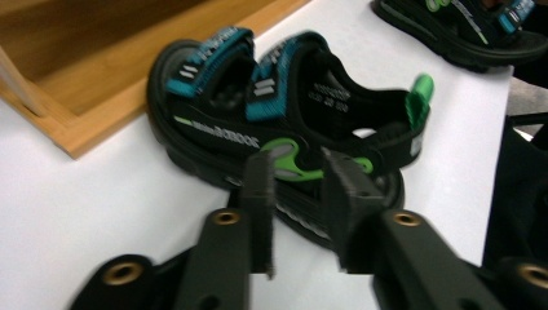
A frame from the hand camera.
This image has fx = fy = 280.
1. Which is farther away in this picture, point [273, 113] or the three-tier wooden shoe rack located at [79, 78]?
The three-tier wooden shoe rack located at [79, 78].
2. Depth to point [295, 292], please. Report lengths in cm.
Around 15.9 centimeters.
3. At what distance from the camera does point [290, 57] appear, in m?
Around 0.138 meters.
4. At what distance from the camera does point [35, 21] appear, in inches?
Around 9.4 inches.
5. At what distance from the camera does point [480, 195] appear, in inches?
Around 8.5 inches.
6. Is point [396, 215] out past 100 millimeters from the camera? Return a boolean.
False
